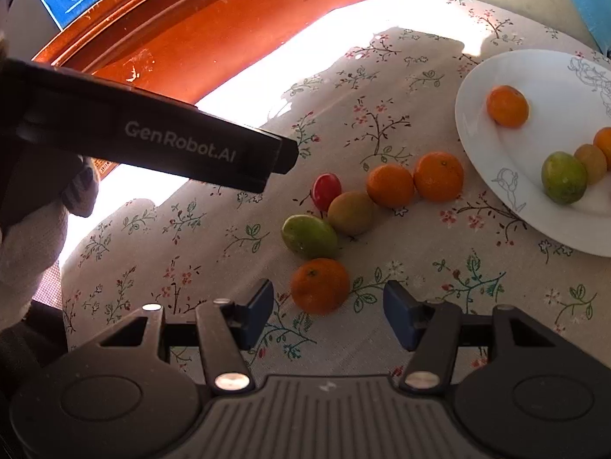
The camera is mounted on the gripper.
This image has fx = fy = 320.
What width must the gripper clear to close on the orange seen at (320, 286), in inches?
It measures about 1.2in.

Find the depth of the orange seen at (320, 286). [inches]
6.3in.

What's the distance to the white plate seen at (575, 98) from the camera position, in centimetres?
Somewhere near 20.1cm.

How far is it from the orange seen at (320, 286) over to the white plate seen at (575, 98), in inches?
Close to 10.0in.

